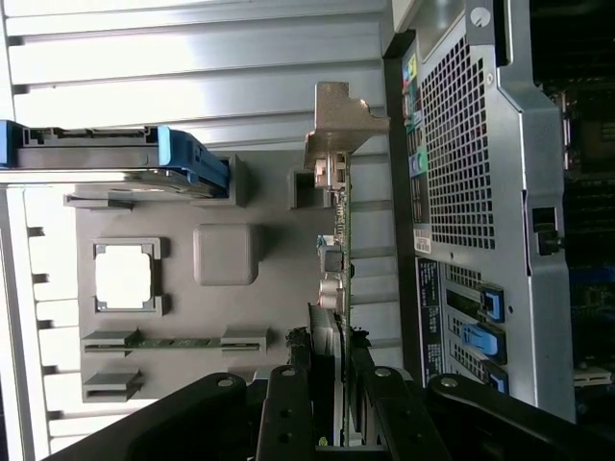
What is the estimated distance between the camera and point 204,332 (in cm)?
31.7

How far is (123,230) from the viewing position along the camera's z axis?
0.313 m

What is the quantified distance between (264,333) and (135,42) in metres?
0.266

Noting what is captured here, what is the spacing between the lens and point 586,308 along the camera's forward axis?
308mm

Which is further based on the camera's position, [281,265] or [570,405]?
[281,265]

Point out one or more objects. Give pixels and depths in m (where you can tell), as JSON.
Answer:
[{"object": "tray", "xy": [259, 318], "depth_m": 0.318}, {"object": "gpu", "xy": [339, 259]}]

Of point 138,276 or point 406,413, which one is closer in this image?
point 406,413

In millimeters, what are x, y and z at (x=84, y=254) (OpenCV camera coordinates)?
(-185, 16, 312)

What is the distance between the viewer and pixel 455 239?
228 mm

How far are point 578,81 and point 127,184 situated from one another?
340 mm

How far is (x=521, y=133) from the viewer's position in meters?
0.153

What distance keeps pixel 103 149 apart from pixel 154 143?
0.075 ft

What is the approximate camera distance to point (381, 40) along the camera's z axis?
0.308 m

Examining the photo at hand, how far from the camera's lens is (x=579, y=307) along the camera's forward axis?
30.8cm

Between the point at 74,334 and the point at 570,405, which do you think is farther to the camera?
the point at 74,334

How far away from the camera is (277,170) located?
12.39 inches

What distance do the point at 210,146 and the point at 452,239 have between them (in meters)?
0.206

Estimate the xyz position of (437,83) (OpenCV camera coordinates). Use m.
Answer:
(0.083, -0.096, 0.237)
